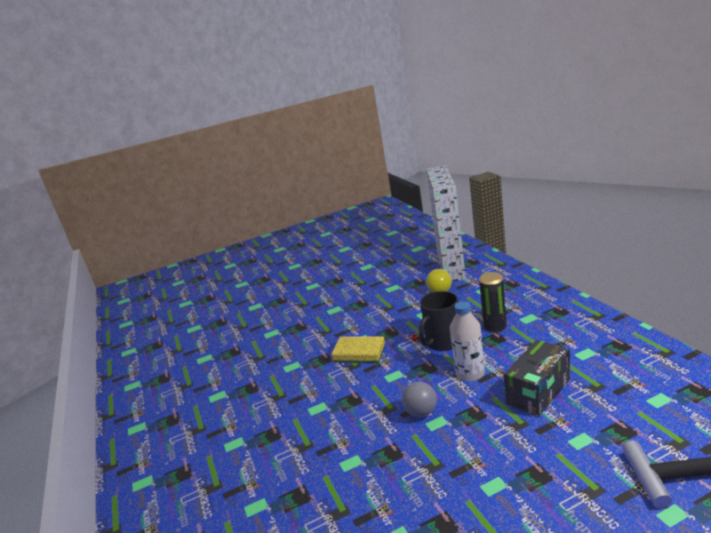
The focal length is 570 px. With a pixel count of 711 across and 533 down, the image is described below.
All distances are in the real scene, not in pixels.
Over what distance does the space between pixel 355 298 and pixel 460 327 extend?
19.70 inches

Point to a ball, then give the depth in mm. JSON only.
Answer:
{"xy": [419, 399], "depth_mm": 1054}

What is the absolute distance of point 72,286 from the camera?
1612 mm

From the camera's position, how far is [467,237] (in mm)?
1793

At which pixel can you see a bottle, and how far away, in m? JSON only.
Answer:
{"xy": [467, 344], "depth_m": 1.121}

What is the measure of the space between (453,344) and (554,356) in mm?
192

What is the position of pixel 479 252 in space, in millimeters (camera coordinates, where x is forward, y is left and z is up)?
(1681, -368, 41)

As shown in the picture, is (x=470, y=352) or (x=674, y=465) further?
(x=470, y=352)

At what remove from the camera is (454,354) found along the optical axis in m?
1.155

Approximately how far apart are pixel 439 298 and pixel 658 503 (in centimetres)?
60.4

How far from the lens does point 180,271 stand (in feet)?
6.469

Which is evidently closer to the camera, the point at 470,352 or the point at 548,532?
the point at 548,532

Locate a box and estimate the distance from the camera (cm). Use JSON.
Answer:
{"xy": [537, 377], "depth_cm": 102.1}

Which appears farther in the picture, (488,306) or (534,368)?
(488,306)

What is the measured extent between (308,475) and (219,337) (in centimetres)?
60.3

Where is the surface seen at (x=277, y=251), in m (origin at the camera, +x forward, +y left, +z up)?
(1.972, 0.271, 0.051)

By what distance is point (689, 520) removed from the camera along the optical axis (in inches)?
31.50

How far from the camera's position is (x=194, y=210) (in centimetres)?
201.7

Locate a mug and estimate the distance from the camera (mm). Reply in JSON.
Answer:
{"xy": [437, 320], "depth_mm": 1234}

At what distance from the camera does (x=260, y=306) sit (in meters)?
1.627

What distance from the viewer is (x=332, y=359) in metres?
1.302
